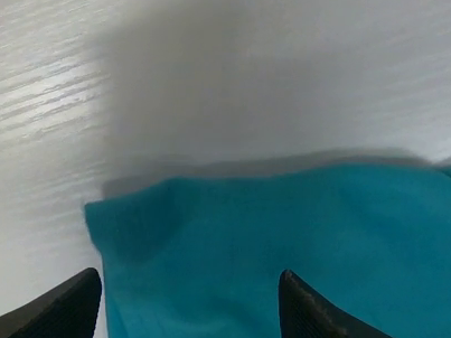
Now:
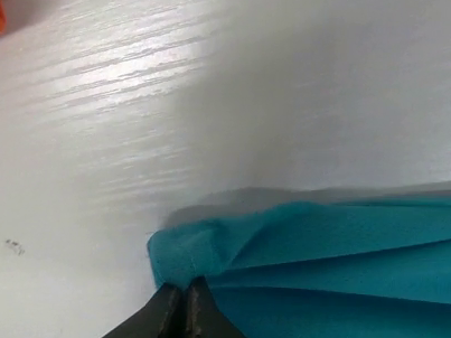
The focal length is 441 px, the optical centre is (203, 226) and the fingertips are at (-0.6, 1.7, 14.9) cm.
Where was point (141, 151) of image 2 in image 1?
[69, 150]
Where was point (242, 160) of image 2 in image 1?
[151, 147]
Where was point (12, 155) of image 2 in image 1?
out of view
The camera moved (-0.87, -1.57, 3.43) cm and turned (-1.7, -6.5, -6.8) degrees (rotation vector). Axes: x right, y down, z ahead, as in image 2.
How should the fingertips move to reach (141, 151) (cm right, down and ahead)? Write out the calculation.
Match in image 1: (69, 150)
Lens distortion: small
With the camera's turn undone = (69, 150) rotated by (1.7, 6.5, 6.8) degrees = (132, 127)
Parallax in y = 127 − 151 = -24 px
Pixels from centre = 127 − 226 = -99 px
Depth = (focal length × move down − pixels from centre × move ahead) / parallax = (441 × (-1.57) − (-99) × 3.43) / (-24) = (-692.37 − (-339.57)) / (-24) = -352.8 / (-24) = 14.7 cm
Right of the camera = (x − centre x) × depth / focal length = (141 − 203) × 14.7 / 441 = -2.1 cm
Down from the camera = (y − centre y) × depth / focal length = (151 − 226) × 14.7 / 441 = -2.5 cm
Offset = (right, down, depth) − fingertips = (-2.1, -2.5, 14.7) − (-0.6, 1.7, 14.9) = (-1.5, -4.2, -0.2) cm
Would the fingertips close on that exact spot? no
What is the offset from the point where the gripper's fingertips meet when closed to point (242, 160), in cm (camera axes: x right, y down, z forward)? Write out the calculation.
Match in image 1: (151, 147)
Lens distortion: small
With the camera's turn undone = (151, 147) rotated by (1.7, 6.5, 6.8) degrees = (211, 131)
Parallax in x = 211 − 242 = -31 px
Pixels from centre = 211 − 203 = 8 px
Depth = (focal length × move right − pixels from centre × move ahead) / parallax = (441 × (-0.87) − 8 × 3.43) / (-31) = (-383.67 − 27.44) / (-31) = -411.11 / (-31) = 13.3 cm
Right of the camera = (x − centre x) × depth / focal length = (242 − 203) × 13.3 / 441 = 1.2 cm
Down from the camera = (y − centre y) × depth / focal length = (160 − 226) × 13.3 / 441 = -2.0 cm
Offset = (right, down, depth) − fingertips = (1.2, -2.0, 13.3) − (-0.6, 1.7, 14.9) = (1.8, -3.7, -1.6) cm
Would the fingertips close on that exact spot? no
